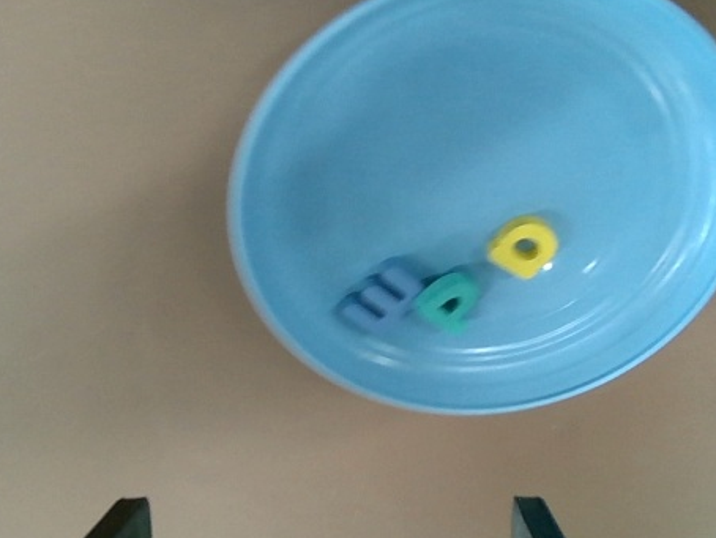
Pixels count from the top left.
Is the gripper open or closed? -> Open
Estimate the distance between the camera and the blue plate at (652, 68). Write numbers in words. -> Two hundred ten millimetres.
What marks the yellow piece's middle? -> A round hole
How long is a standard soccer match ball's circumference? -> About 70 cm
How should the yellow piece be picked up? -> Grip it gently by its outer sides and lift it straight up.
